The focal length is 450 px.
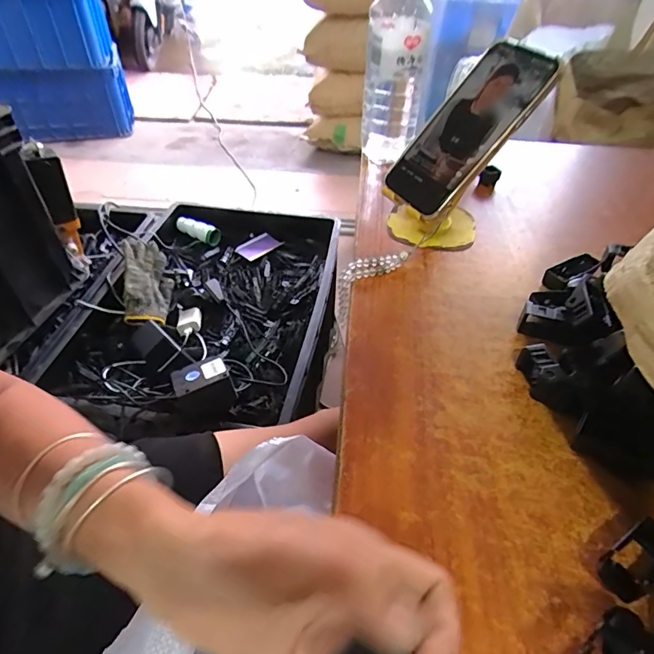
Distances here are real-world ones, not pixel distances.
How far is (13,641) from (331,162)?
74.97 inches

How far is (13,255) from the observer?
27.08 inches

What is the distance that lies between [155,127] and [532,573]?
238.7 centimetres

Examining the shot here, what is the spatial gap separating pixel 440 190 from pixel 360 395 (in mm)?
221

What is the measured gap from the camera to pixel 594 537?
251 mm

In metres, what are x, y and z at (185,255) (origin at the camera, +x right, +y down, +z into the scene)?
(-0.315, -0.160, 0.992)

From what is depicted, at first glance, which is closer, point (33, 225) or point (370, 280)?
point (370, 280)

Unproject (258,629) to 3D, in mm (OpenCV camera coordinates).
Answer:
(-29, 126, 185)

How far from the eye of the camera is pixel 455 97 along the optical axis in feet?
1.409

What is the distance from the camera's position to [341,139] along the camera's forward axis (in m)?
1.971

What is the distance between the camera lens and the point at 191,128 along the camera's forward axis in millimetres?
2172

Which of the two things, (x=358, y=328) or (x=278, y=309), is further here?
(x=278, y=309)

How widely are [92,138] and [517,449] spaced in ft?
7.699

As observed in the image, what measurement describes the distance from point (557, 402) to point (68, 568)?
12.48 inches

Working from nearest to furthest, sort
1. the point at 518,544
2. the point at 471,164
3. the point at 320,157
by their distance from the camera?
the point at 518,544
the point at 471,164
the point at 320,157

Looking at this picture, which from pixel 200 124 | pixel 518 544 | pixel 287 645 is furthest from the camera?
pixel 200 124

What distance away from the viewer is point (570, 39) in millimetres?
881

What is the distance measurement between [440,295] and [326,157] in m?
1.718

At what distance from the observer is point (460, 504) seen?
0.868 ft

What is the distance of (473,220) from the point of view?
0.486 meters

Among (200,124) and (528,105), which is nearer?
(528,105)

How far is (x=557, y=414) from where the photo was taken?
312 millimetres

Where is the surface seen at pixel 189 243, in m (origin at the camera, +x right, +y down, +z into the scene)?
(-0.320, -0.194, 1.034)
